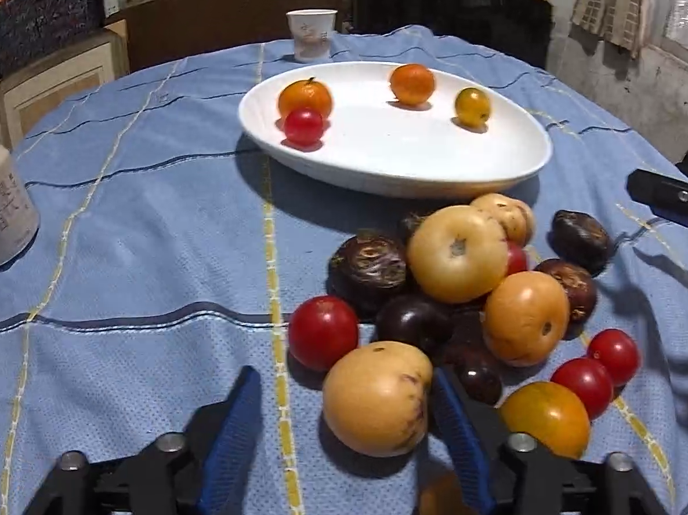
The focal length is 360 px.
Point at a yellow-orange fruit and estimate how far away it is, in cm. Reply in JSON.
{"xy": [377, 398], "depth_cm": 10.5}
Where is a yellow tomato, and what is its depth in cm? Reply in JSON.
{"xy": [472, 107], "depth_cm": 28.1}
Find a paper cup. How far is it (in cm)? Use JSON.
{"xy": [311, 35], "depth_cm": 42.6}
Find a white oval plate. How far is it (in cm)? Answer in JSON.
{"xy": [408, 159], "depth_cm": 24.9}
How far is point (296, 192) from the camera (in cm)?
23.2
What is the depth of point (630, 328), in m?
0.156
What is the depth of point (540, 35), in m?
1.222
